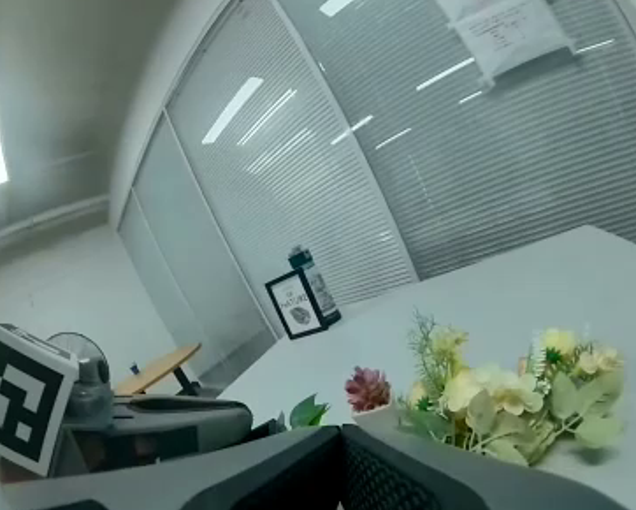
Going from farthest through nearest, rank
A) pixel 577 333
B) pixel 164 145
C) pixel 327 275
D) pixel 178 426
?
pixel 164 145 → pixel 327 275 → pixel 577 333 → pixel 178 426

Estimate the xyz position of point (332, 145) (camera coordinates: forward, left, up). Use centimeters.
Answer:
(110.1, -5.7, 46.4)

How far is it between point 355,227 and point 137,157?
2169mm

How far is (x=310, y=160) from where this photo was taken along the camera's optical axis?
119.3cm

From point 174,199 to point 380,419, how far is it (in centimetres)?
221.0

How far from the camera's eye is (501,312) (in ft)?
1.25

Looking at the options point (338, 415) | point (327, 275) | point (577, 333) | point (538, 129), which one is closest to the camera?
point (577, 333)

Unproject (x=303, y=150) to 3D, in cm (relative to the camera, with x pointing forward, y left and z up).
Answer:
(119.6, 7.1, 47.6)

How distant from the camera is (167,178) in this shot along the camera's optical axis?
1976 millimetres

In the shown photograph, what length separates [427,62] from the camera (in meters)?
0.80

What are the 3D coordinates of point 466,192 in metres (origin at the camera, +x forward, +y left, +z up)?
(0.857, -0.516, 0.233)

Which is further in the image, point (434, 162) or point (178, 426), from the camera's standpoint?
point (434, 162)

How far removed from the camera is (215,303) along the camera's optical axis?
83.62 inches

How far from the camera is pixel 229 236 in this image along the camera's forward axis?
1.72m

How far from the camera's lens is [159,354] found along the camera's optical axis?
9.937 feet

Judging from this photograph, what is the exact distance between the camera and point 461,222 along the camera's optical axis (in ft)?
2.94

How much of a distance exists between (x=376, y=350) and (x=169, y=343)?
350.7 centimetres

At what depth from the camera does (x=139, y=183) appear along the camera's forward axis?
2331mm

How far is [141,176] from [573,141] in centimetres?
295.7

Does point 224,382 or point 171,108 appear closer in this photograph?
point 171,108

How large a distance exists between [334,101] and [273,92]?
353 mm

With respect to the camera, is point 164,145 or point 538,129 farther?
point 164,145

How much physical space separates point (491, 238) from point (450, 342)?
78.2 centimetres
